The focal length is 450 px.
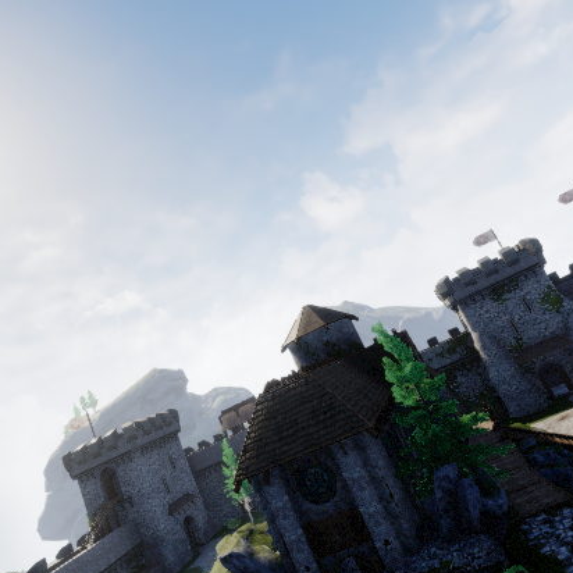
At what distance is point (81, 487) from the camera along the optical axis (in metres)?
55.1

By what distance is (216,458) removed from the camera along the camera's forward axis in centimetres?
6470

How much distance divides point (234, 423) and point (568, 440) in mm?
43579

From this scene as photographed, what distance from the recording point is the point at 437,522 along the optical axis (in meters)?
19.5

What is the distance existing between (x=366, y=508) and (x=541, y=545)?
6.40 metres

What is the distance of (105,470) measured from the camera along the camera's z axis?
55.1 metres

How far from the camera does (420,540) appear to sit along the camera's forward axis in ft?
65.1

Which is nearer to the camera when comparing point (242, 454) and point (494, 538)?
point (494, 538)

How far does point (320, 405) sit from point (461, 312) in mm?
38773

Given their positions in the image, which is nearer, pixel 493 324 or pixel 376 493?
pixel 376 493

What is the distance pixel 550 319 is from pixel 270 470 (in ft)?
142

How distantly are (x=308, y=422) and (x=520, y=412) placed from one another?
39602mm

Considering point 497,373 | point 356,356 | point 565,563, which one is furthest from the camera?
point 497,373

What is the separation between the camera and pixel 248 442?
21.9 meters

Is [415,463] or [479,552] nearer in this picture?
[479,552]

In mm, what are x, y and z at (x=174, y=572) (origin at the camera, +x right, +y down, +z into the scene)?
(-12669, 31807, 49344)

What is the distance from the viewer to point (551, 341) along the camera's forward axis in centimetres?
5133

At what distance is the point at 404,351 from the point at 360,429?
191 inches

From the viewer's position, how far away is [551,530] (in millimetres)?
17874

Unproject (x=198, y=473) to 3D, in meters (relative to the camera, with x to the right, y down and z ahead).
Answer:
(-13.31, 27.61, 65.42)

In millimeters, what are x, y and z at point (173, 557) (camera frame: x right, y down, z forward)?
(-13065, 30675, 50234)

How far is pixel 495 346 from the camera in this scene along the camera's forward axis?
5282 centimetres

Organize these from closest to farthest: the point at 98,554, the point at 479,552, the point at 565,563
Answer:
1. the point at 565,563
2. the point at 479,552
3. the point at 98,554
